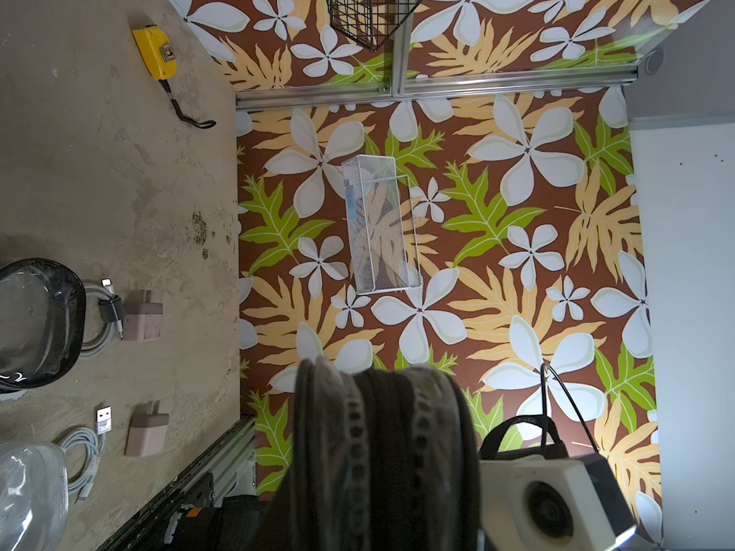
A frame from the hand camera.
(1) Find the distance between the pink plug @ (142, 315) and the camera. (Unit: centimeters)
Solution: 39.5
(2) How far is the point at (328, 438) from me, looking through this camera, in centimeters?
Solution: 6.3
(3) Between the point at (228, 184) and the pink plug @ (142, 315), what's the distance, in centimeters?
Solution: 37.6
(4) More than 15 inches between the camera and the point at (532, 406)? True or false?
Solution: true
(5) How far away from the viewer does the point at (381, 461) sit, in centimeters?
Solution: 6.6
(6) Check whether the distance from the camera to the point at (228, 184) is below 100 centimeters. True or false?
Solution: true
